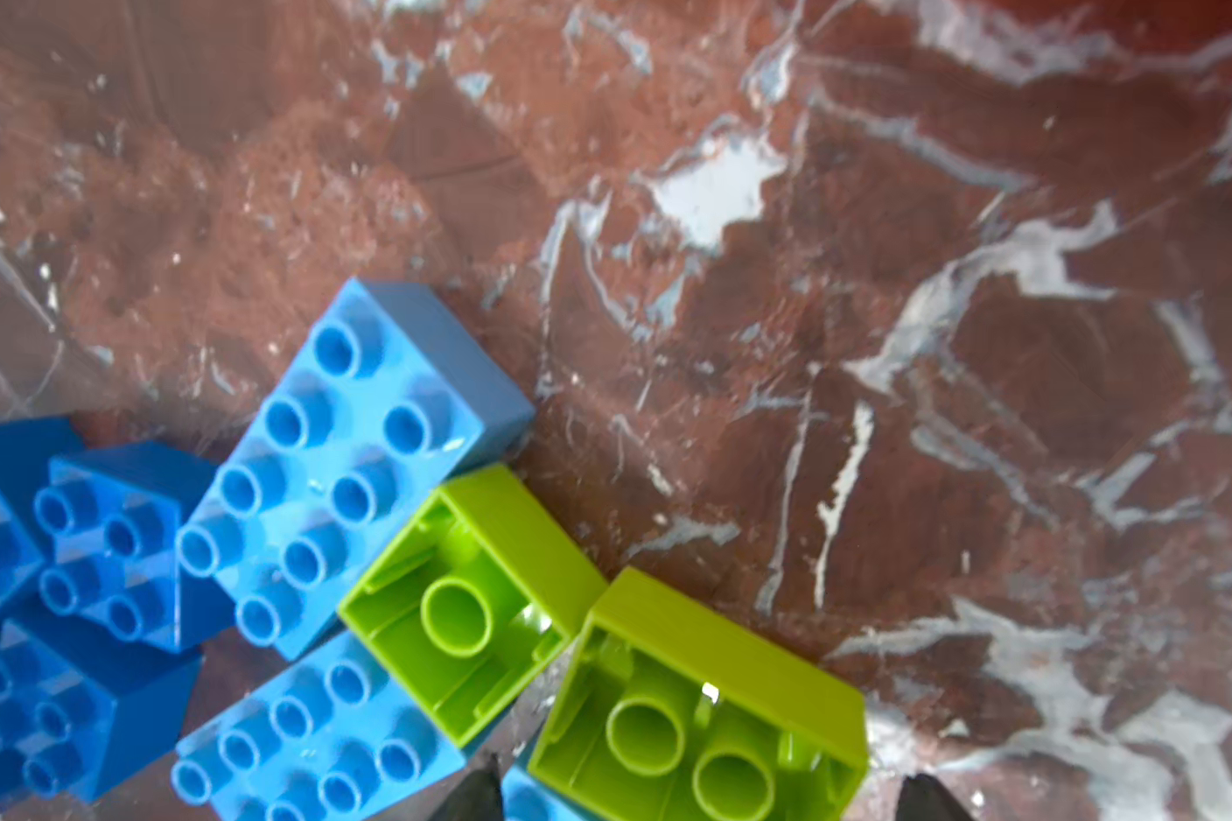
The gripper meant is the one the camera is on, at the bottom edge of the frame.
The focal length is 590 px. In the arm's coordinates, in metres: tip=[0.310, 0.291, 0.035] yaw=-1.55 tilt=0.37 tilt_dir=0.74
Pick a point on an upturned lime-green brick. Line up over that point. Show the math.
Upturned lime-green brick: pixel (696, 732)
Spot straight below the gripper: (689, 785)
Offset right in the image ≈ 0.000 m
Offset up in the image ≈ 0.006 m
Image right, in the arm's axes = (cos(yaw), sin(yaw)) = (cos(-1.55), sin(-1.55)) = (0.021, -1.000)
Image up, in the arm's axes = (-sin(yaw), cos(yaw)) = (1.000, 0.021)
Move = offset right · image right + offset up · image up = 0.000 · (0.021, -1.000) + 0.006 · (1.000, 0.021) = (0.006, 0.000) m
New position = tip + move = (0.310, 0.291) + (0.006, 0.000) = (0.316, 0.291) m
Length of the move = √(0.006² + 0.000²) = 0.006 m
Already lined up (within 0.02 m)? 0.006 < 0.02, so yes
